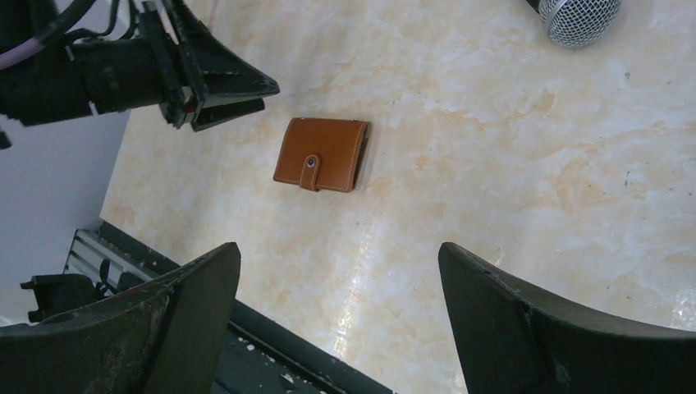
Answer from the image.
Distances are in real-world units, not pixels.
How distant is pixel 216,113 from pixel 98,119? 17.8 inches
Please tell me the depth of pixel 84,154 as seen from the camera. 26.0 inches
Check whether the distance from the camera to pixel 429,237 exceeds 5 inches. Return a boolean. True
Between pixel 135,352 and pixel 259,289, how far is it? 14.1 inches
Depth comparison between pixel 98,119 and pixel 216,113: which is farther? Pixel 98,119
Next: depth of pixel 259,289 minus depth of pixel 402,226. 3.1 inches
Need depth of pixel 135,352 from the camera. 2.9 inches
